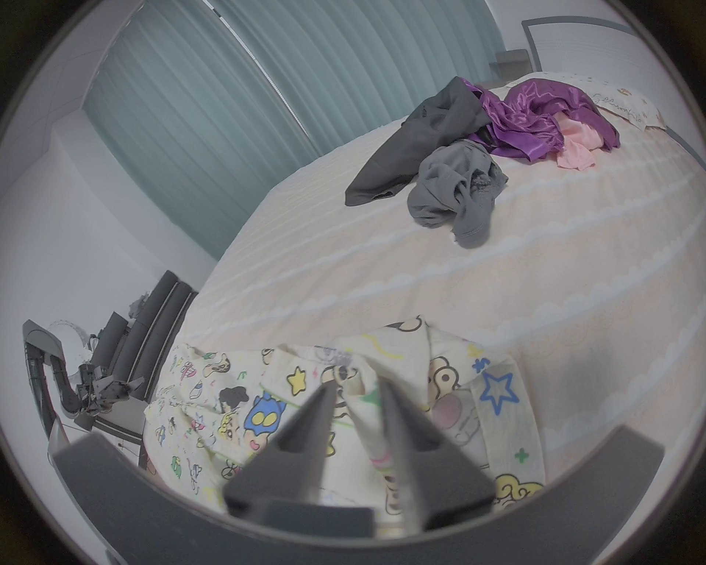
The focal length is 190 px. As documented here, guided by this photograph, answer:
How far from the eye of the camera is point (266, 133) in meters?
1.091

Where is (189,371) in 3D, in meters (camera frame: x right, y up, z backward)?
(-0.286, -0.154, -0.248)

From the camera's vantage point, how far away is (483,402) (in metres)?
0.092

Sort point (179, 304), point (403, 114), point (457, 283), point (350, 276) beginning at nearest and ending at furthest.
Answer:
point (457, 283) → point (350, 276) → point (403, 114) → point (179, 304)

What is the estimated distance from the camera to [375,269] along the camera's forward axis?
0.700ft

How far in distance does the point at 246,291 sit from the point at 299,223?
0.637 feet

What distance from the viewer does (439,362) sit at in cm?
10.6

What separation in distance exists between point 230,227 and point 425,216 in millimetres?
2116

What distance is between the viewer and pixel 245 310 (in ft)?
1.009

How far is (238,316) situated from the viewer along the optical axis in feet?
1.004

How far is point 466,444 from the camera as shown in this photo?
0.082 m

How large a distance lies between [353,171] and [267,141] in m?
1.166

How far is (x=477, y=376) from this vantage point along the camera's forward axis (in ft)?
0.338

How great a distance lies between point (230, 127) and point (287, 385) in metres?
1.755

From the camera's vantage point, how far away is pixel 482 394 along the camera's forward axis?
9.5cm

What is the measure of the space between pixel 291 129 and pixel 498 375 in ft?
5.248

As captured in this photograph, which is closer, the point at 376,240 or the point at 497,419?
the point at 497,419

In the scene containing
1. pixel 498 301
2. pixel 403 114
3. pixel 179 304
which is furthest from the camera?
pixel 179 304

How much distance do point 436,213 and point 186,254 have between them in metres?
2.400

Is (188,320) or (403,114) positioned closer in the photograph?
(188,320)

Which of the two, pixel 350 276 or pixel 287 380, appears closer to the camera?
pixel 287 380

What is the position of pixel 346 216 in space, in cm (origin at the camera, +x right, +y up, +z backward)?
(-1.3, 12.1, -33.3)

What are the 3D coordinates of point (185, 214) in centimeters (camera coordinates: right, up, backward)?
(-173.6, 71.1, -150.1)
